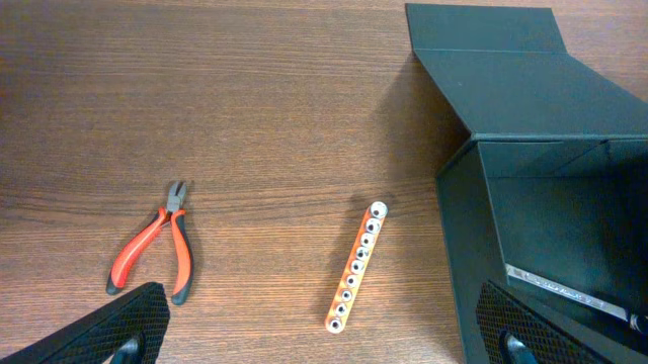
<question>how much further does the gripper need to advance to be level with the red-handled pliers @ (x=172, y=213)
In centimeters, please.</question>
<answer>About 18.3cm.</answer>
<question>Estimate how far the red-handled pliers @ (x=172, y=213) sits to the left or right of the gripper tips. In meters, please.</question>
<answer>Left 0.138m.</answer>
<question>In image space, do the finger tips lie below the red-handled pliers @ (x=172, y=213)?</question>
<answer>Yes.</answer>
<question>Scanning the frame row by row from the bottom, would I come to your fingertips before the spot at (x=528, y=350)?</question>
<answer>No.</answer>
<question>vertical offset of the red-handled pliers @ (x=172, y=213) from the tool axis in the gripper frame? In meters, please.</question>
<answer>Down 0.084m.</answer>
